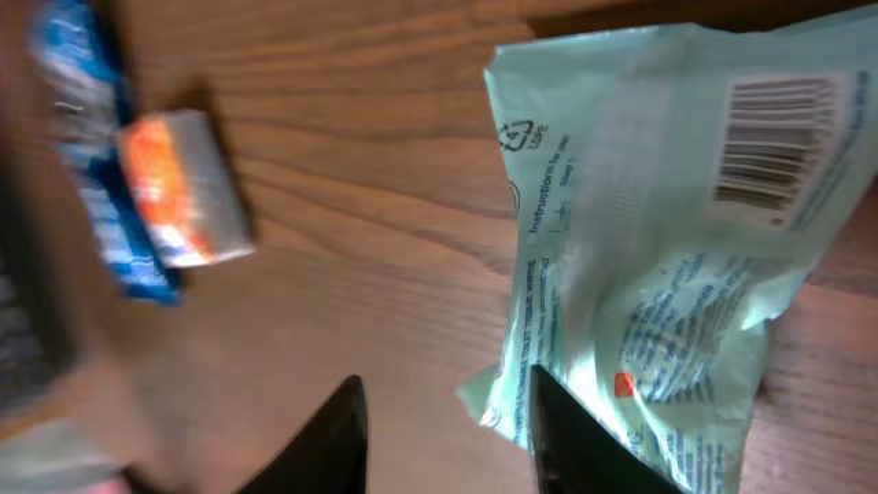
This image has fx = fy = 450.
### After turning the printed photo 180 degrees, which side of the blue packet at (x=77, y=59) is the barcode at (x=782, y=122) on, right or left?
left

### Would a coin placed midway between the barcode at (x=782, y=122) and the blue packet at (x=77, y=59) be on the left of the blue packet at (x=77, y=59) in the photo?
no

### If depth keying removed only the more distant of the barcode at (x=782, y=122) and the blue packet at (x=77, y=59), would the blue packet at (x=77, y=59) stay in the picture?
no

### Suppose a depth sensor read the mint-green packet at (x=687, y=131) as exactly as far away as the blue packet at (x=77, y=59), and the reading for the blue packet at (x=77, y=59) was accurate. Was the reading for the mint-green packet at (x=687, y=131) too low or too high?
too high

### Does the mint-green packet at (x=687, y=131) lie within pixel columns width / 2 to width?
yes

